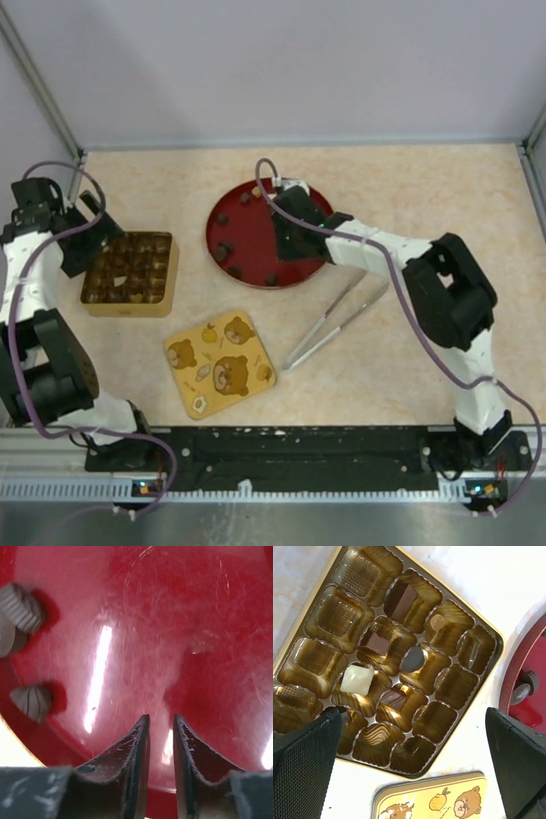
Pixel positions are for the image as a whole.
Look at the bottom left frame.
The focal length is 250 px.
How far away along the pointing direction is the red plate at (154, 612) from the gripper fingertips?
Something like 66 millimeters.
